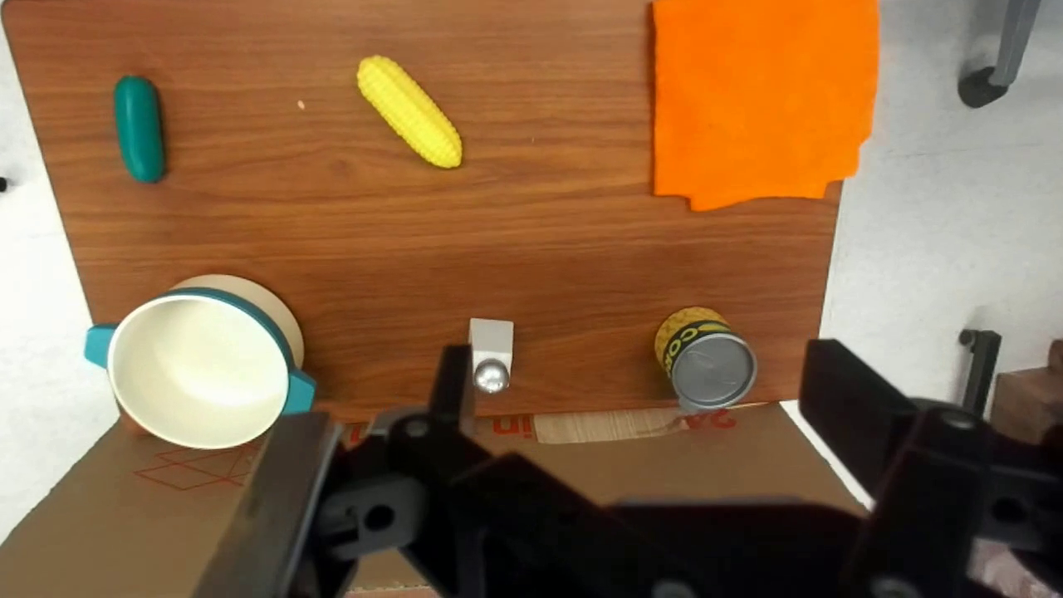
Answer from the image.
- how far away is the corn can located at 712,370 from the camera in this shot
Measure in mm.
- 458 millimeters
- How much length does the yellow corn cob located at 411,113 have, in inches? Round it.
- 4 inches
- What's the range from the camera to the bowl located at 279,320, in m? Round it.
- 0.45 meters
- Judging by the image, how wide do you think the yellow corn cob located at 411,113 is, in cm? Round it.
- 3 centimeters
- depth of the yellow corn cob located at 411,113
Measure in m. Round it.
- 0.41 meters
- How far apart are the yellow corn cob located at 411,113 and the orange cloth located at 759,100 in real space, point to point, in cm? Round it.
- 25 centimeters
